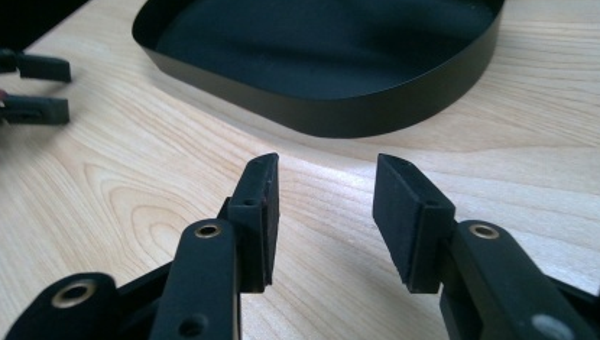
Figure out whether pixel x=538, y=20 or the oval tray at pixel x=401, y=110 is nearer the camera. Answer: I'd say the oval tray at pixel x=401, y=110.
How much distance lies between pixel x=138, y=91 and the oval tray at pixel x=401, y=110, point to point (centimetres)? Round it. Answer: Looks like 22 cm.
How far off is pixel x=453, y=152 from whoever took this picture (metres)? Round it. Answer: It's about 0.14 m away.
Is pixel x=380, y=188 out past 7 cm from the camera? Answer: yep
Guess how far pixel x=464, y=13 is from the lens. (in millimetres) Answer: I'd estimate 187 mm.
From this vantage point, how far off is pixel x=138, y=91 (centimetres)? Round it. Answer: I'd say 27 cm.
